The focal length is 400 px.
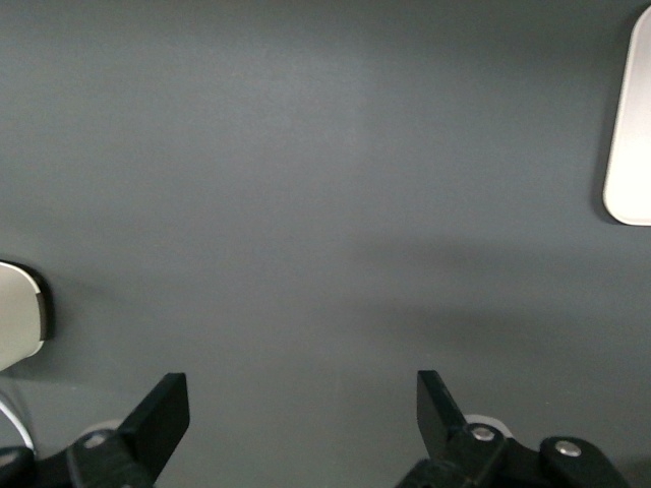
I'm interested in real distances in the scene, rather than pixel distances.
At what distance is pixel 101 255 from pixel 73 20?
0.914ft

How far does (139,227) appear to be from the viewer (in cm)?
49.8

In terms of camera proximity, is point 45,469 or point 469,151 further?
point 469,151

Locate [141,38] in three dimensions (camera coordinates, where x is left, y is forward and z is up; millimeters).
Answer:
(213, 445, 240)

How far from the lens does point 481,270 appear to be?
0.46m

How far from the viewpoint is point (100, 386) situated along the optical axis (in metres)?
0.56

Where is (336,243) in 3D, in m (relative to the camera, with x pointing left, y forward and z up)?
(-0.009, 0.472, 0.006)

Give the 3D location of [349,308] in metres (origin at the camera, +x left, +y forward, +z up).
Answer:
(-0.026, 0.489, -0.075)

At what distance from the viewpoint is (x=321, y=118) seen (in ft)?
1.45

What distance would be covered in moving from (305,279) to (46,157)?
1.181 ft

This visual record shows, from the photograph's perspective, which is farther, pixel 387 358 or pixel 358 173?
pixel 387 358

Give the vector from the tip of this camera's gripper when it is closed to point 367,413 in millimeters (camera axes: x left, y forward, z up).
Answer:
(-62, 356, -156)

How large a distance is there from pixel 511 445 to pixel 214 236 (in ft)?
1.42

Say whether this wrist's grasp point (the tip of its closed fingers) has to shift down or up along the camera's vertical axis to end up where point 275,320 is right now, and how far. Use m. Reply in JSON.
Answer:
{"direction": "down", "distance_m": 0.030}

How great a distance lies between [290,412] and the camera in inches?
21.01

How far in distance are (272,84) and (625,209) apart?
0.41 meters

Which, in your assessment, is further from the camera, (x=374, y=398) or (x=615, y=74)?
(x=374, y=398)

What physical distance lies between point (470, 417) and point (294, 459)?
24.8 centimetres

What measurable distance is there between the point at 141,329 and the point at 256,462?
0.813ft

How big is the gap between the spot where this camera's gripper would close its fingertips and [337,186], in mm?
322

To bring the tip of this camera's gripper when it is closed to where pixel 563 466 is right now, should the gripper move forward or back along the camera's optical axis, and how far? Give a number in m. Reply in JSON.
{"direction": "back", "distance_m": 0.073}

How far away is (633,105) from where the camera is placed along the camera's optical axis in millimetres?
398

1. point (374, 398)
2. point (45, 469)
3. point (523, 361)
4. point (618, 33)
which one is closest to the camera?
point (45, 469)

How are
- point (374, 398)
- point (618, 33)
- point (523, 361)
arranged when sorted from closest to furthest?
point (618, 33)
point (523, 361)
point (374, 398)

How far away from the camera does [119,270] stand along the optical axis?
0.52 metres

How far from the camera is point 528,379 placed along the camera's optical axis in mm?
483

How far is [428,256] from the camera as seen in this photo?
0.46 m
